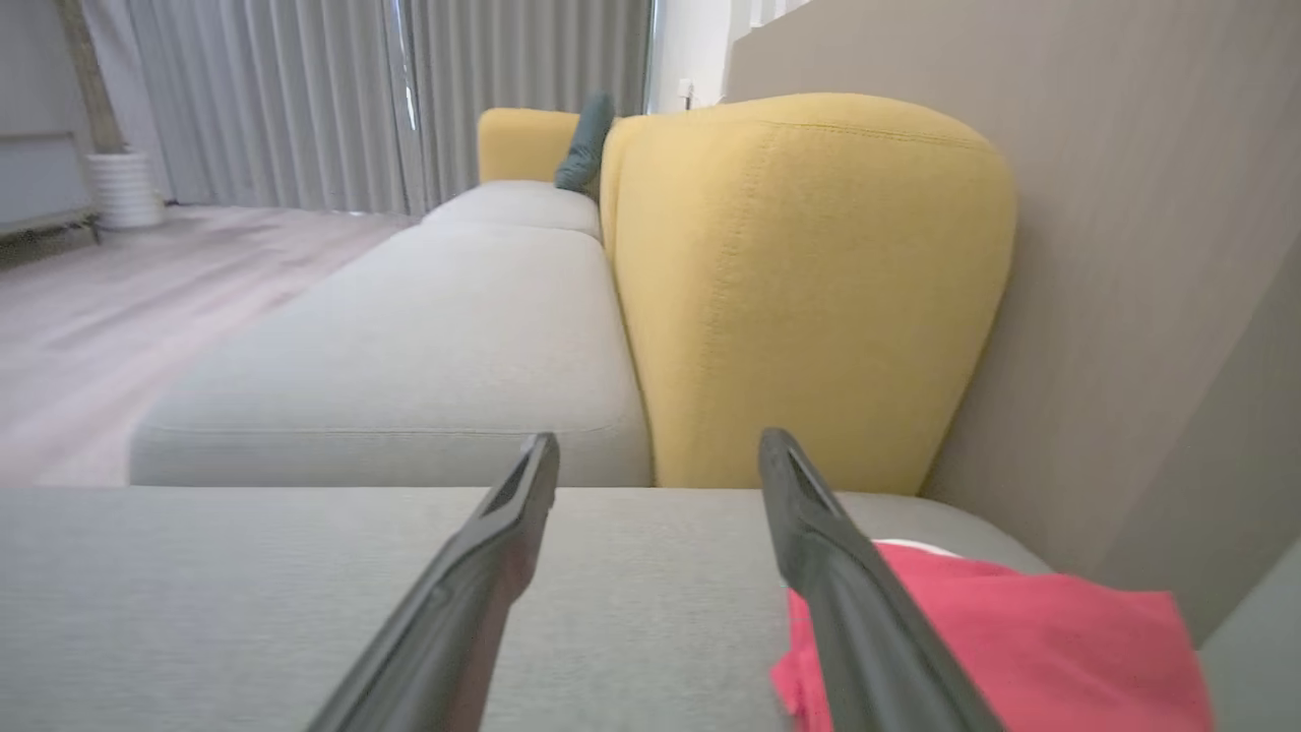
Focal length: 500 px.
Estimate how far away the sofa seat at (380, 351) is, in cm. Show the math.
Real size ≈ 53.8 cm
Opposite edges: (212, 351), (627, 351)
Size in the image = 627 - 212 = 415 px
Distance = focal length * real size / size in the image = 500 * 53.8 / 415 = 64.8 cm
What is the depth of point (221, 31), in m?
2.800
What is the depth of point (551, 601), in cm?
29.7
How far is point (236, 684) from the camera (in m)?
0.232
